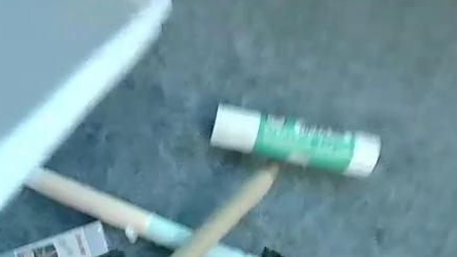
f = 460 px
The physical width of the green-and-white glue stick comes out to 21 millimetres.
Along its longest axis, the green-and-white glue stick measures 82 millimetres.
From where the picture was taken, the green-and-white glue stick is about 229 millimetres away.
